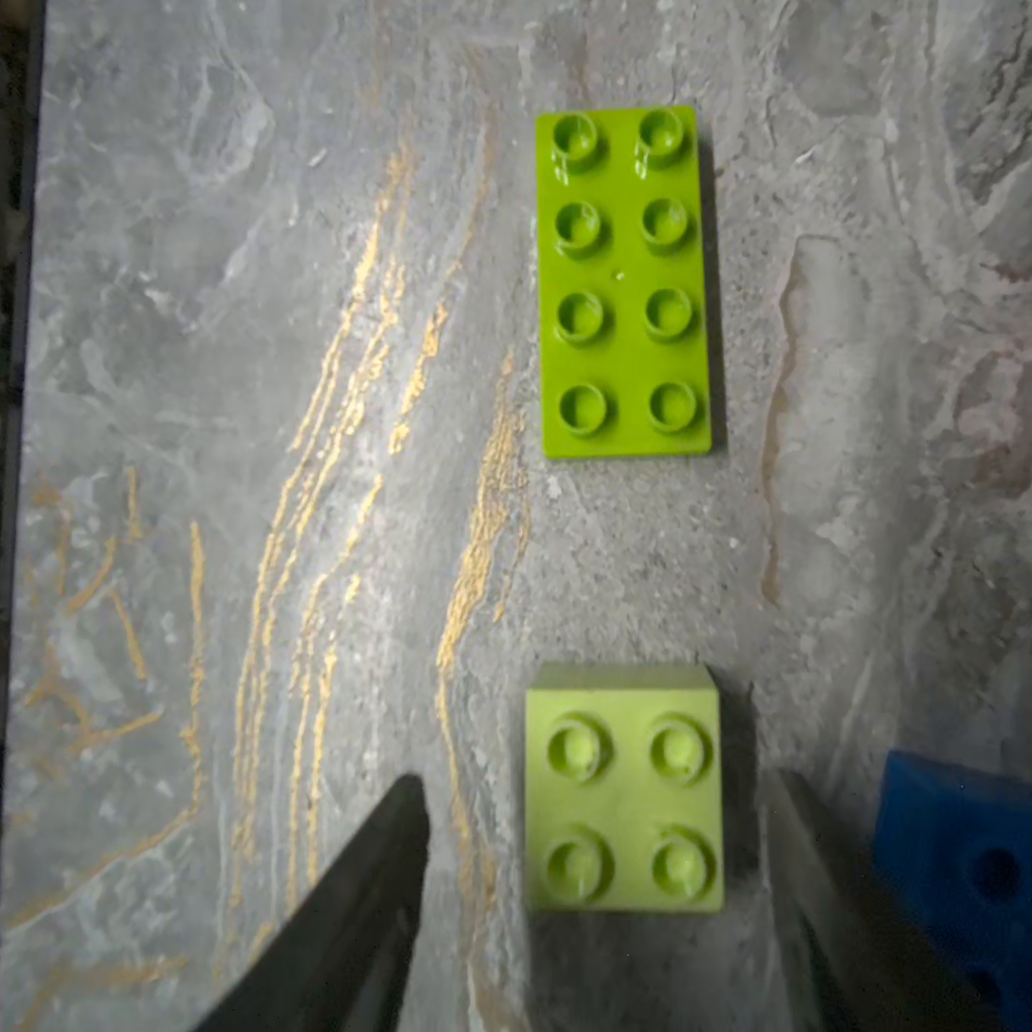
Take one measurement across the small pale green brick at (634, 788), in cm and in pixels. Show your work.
True span ≈ 3.2 cm
Endpoints: (524, 788), (721, 788)
Span in pixels = 721 - 524 = 197 px
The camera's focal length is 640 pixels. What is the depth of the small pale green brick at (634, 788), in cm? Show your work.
Distance from the camera = focal length × true span / span in pixels = 640 × 3.2 / 197 = 10.4 cm
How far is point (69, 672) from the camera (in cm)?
12.6
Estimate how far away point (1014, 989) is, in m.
0.095
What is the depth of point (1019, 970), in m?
0.095
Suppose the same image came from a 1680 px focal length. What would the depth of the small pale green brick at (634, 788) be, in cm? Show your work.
Distance from the camera = focal length × true span / span in pixels = 1680 × 3.2 / 197 = 27.3 cm
